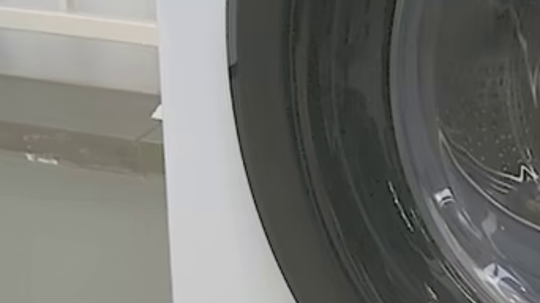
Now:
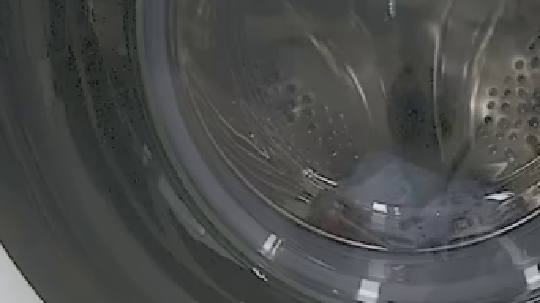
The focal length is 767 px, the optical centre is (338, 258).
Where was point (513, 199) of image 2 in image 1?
out of view
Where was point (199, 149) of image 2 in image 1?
[428, 131]
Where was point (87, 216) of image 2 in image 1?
[328, 181]
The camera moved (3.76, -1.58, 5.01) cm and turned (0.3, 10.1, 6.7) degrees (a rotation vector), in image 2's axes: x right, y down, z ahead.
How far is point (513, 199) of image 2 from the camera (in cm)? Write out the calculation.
Match in image 1: out of view, so can't triangulate
Depth by eye: about 41.8 cm
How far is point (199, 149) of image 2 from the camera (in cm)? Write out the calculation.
Match in image 1: (428, 131)
Lens distortion: small
Without the rotation = (428, 131) rotated by (-0.3, -10.1, -6.7) degrees = (277, 134)
Parallax in x = 277 - 199 = 78 px
Pixels from centre = 277 - 338 = -61 px
Depth = (focal length * move right - pixels from centre * move ahead) / parallax = (767 * 3.76 - (-61) * 5.01) / 78 = (2883.92 - (-305.61)) / 78 = 3189.53 / 78 = 40.9 cm
